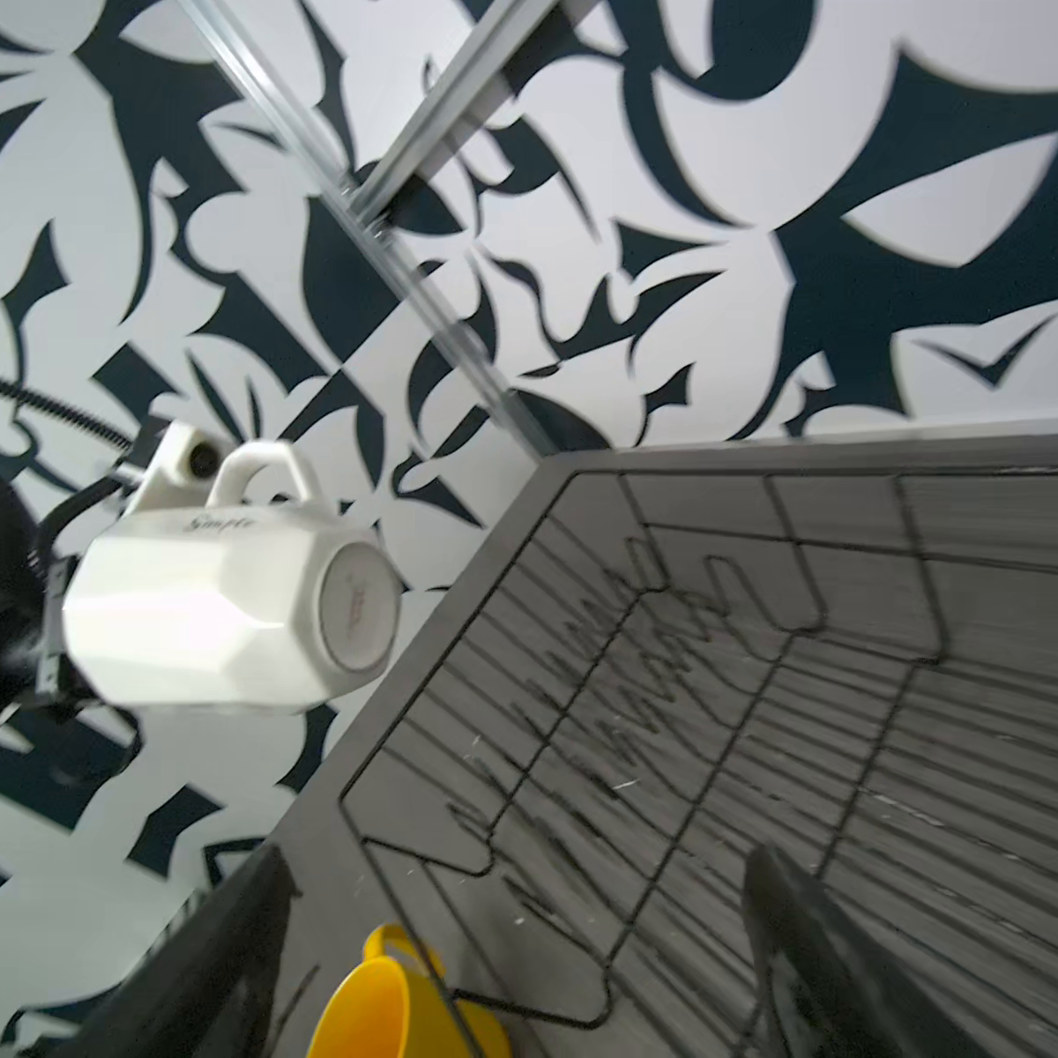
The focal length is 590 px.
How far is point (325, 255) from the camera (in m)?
0.78
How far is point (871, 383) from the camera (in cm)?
50.7
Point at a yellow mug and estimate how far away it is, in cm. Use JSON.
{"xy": [383, 1019], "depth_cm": 35.9}
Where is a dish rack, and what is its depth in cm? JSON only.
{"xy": [1035, 692], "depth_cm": 30.7}
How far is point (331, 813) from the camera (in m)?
0.66
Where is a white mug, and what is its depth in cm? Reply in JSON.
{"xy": [224, 604], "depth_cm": 20.5}
